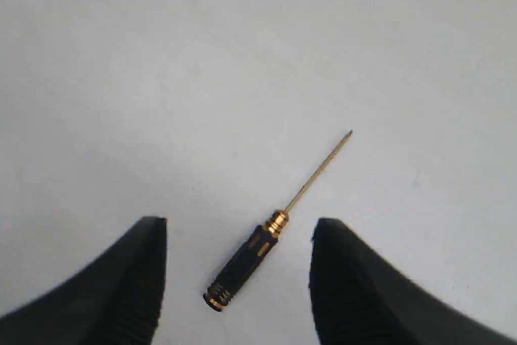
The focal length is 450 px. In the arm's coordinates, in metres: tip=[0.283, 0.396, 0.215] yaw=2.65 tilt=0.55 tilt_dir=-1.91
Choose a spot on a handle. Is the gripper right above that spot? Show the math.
Handle: at (245, 264)
Going straight down, the gripper lands at: (260, 236)
Gap right in the picture ≈ -0.011 m
Gap up in the picture ≈ -0.021 m
Picture right, in the arm's axes = (cos(yaw), sin(yaw)) = (cos(2.65), sin(2.65)) = (-0.882, 0.472)
Picture up, in the arm's axes = (-sin(yaw), cos(yaw)) = (-0.472, -0.882)
Move = gap right · picture right + gap up · picture up = -0.011 · (-0.882, 0.472) + (-0.021) · (-0.472, -0.882) = (0.020, 0.013) m
Goal = tip + move = (0.283, 0.396) + (0.020, 0.013) = (0.303, 0.409) m
Distance to move = √(0.020² + 0.013²) = 0.024 m
Lined up (within 0.02 m)? 0.024 ≥ 0.02, so no
